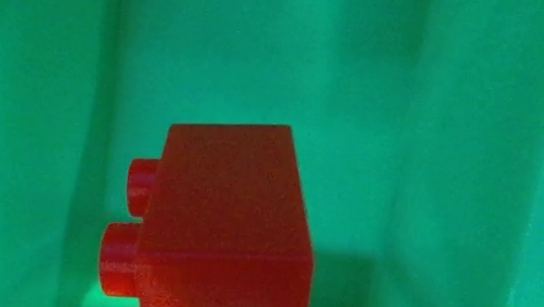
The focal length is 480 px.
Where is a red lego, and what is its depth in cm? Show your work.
Pixel: (217, 264)
Endpoints: (137, 296), (308, 296)
Apparent size = 308 − 137 = 171 px
Real size ≈ 2.0 cm
Distance = focal length × real size ÷ apparent size = 480 × 2.0 ÷ 171 = 5.6 cm
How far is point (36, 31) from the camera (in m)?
0.107
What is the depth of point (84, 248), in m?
0.160
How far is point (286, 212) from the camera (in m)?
0.061
